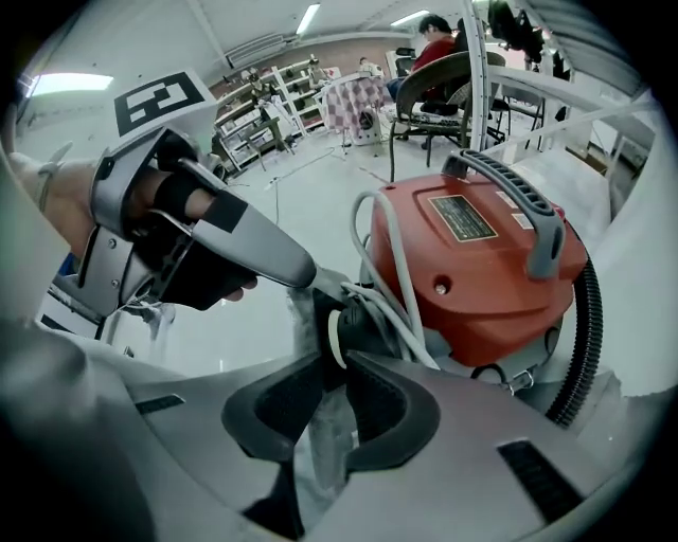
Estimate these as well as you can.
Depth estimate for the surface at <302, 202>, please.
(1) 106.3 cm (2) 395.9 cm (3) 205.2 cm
(1) 106.3 cm
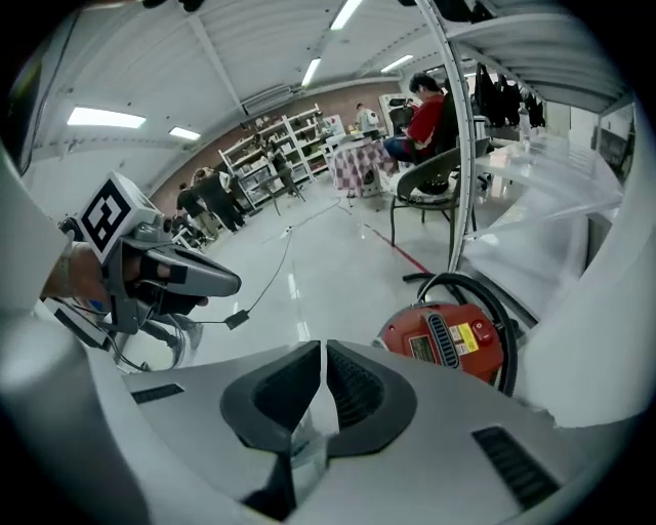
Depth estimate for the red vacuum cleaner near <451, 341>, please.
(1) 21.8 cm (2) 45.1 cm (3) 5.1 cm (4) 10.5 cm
(1) 21.8 cm
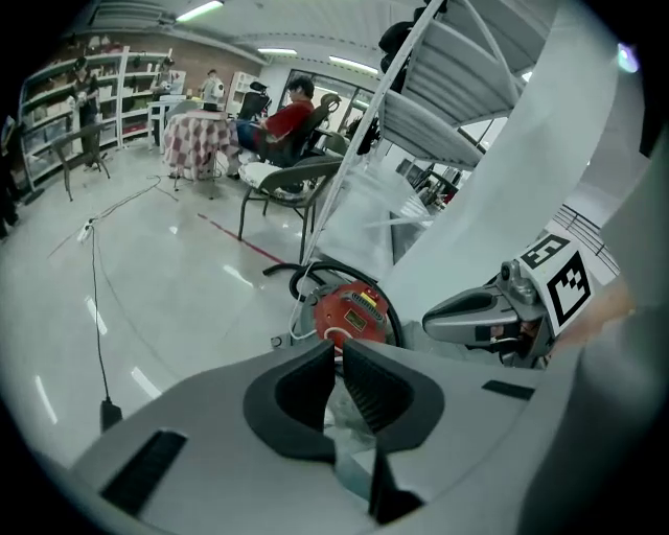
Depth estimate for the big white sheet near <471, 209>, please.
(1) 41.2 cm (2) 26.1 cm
(1) 41.2 cm
